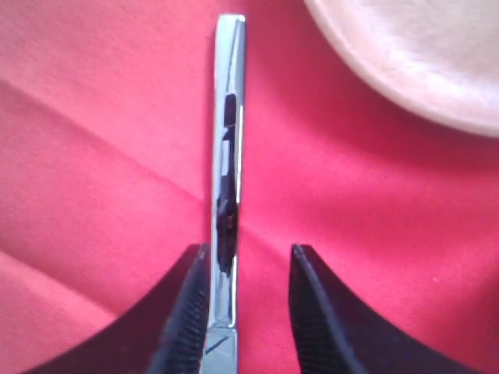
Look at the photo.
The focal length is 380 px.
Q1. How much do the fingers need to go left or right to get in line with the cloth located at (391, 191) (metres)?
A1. 0.048 metres to the right

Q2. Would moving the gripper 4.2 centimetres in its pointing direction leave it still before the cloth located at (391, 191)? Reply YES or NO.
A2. NO

